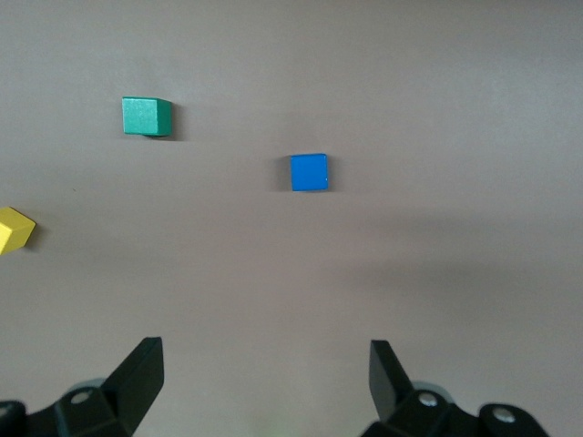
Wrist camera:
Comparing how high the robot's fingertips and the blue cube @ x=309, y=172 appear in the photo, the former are lower.
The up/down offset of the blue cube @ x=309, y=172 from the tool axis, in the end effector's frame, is 9 centimetres up.
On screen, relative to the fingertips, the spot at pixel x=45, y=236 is higher.
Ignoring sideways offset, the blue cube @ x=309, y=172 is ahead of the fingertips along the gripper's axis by 34 centimetres.
